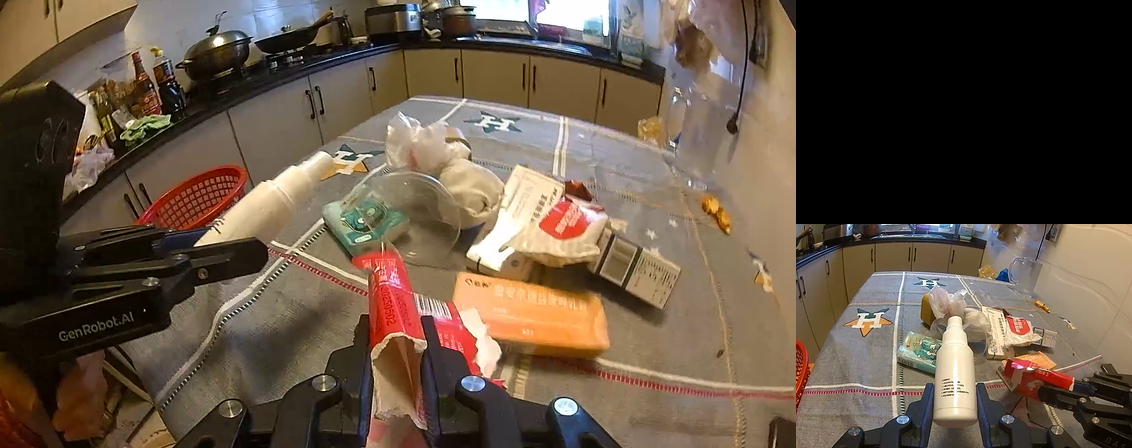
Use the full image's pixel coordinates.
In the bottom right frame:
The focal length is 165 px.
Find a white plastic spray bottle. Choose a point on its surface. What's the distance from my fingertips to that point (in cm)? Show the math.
Where the fingertips would meet: pixel (955, 387), depth ≈ 13.1 cm
White plastic spray bottle: pixel (955, 370), depth ≈ 10.9 cm
Ahead = object depth − fingertip depth = 10.9 − 13.1 = -2.2 cm
Right of the fingertips ≈ 0.0 cm
Down from the fingertips ≈ -1.7 cm
Straight-line distance = √(ahead² + right² + down²) = √((-2.2)² + 0.0² + (-1.7)²) = 2.8 cm
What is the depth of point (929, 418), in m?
0.087
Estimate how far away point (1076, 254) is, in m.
0.506
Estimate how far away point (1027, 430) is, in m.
0.067
